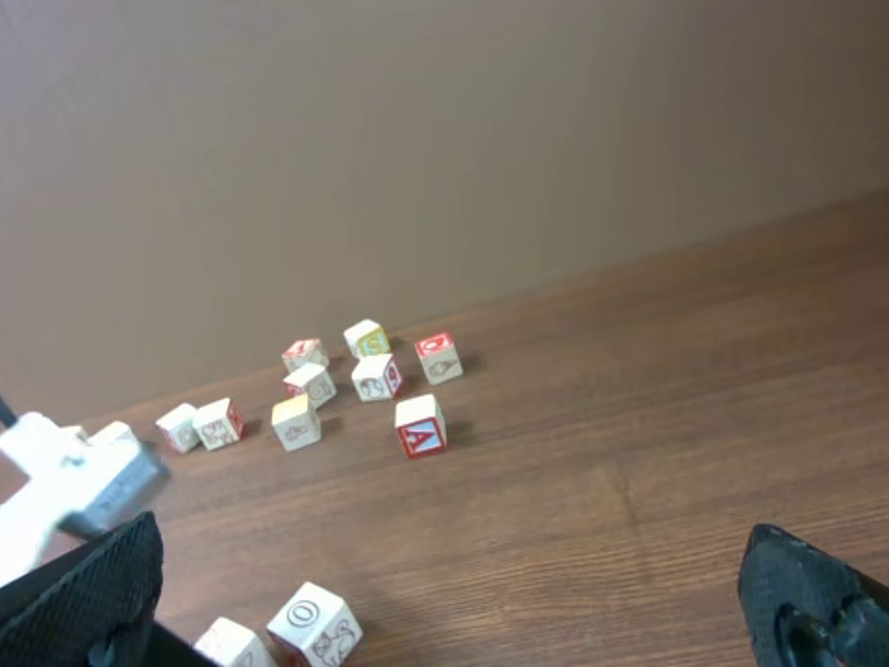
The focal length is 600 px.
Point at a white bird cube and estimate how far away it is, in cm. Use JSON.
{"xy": [295, 415], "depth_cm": 47.7}
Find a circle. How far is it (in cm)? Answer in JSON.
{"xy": [302, 612], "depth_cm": 29.5}
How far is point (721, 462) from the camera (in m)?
0.340
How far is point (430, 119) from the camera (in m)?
0.553
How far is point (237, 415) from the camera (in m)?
0.536
